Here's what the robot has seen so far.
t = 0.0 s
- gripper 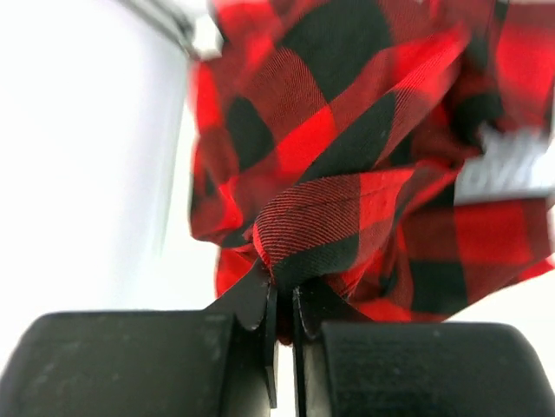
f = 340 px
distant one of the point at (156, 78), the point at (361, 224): the point at (156, 78)
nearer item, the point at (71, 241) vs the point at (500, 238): the point at (500, 238)
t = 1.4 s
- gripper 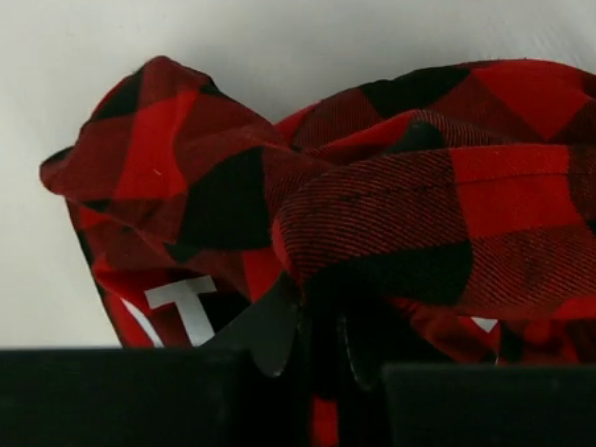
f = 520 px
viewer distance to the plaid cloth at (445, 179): 11.2 centimetres
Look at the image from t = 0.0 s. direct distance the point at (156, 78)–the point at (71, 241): 23.4 centimetres
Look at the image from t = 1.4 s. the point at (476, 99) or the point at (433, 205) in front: the point at (433, 205)
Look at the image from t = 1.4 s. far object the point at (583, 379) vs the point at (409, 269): the point at (409, 269)
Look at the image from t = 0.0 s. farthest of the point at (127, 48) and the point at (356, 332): the point at (127, 48)
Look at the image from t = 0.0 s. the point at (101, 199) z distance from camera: 38.2 centimetres
